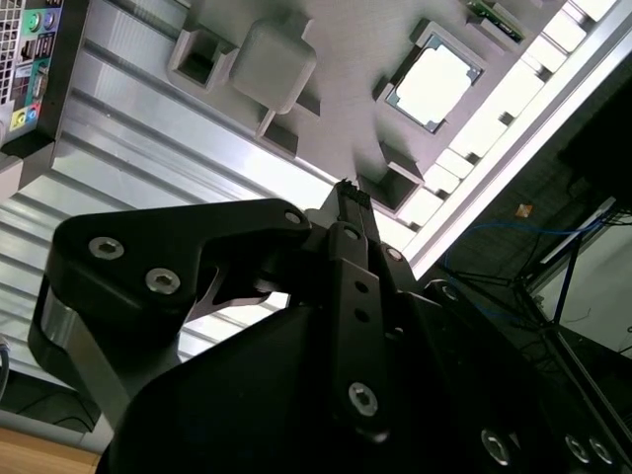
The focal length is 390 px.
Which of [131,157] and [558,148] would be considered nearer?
[131,157]

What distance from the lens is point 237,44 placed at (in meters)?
0.28

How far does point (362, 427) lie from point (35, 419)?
3.544 feet

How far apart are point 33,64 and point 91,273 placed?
26.5cm

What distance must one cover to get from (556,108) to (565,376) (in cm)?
101.9

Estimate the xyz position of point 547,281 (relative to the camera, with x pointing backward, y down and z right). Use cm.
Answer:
(-129.2, 15.8, 77.6)

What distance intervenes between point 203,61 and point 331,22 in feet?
0.31

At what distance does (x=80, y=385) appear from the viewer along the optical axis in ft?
0.26

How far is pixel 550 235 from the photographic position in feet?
4.47

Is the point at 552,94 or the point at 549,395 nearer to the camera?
the point at 549,395

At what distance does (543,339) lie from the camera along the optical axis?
1139mm

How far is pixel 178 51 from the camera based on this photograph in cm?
24.6

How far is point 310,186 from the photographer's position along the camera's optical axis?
1.136ft

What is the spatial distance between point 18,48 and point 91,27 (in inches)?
2.33

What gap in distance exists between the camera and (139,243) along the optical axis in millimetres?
81

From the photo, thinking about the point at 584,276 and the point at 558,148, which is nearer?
the point at 558,148

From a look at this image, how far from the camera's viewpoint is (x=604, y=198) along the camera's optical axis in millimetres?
1063

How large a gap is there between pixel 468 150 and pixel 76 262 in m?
0.32

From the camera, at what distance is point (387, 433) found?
62 millimetres

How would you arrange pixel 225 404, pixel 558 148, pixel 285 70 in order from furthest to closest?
pixel 558 148 → pixel 285 70 → pixel 225 404

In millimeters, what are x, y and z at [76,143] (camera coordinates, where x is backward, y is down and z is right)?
(-324, -76, -199)

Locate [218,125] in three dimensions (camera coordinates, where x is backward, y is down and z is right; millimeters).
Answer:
(-317, -88, -78)

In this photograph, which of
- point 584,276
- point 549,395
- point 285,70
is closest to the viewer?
point 549,395
